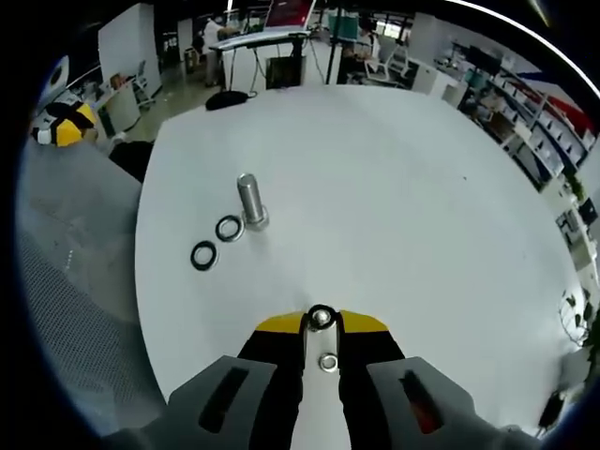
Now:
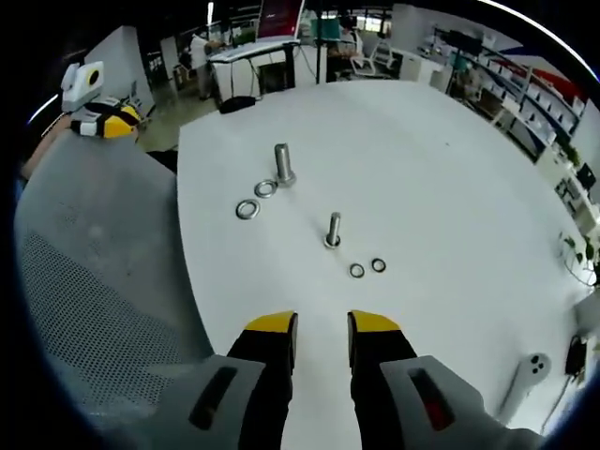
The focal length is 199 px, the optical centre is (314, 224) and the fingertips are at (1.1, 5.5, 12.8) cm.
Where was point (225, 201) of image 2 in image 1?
[183, 238]
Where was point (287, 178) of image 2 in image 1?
[256, 219]
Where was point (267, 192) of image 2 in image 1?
[231, 234]
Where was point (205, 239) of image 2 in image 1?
[157, 286]
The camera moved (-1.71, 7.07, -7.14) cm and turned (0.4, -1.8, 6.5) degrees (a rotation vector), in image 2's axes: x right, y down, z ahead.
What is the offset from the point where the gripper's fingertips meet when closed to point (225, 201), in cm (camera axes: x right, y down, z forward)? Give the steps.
Match in image 1: (183, 238)
Lens distortion: too large to triangulate
Estimated depth ≈ 28.1 cm
Right of the camera ≈ -13.7 cm
Down from the camera ≈ -3.6 cm
Offset = (right, down, depth) - fingertips = (-13.7, -3.6, 28.1) - (1.1, 5.5, 12.8) = (-14.8, -9.1, 15.3) cm
Would closing now pinch that exact spot? no
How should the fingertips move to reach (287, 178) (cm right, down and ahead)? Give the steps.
Match in image 1: (256, 219)
Lens distortion: small
Corrected for the turn = (256, 219) rotated by (-0.4, 1.8, -6.5) degrees = (263, 227)
Shift in y = 227 - 178 = 49 px
Pixels from centre = 227 - 224 = 3 px
Depth = (focal length · move down - pixels from centre · move ahead) / shift = (199 · 7.07 - 3 · (-7.14)) / 49 = (1406.93 - (-21.42)) / 49 = 1428.35 / 49 = 29.1 cm
Right of the camera ≈ -4.1 cm
Down from the camera ≈ -6.9 cm
Offset = (right, down, depth) - fingertips = (-4.1, -6.9, 29.1) - (1.1, 5.5, 12.8) = (-5.2, -12.4, 16.3) cm
Would closing now pinch that exact spot? no
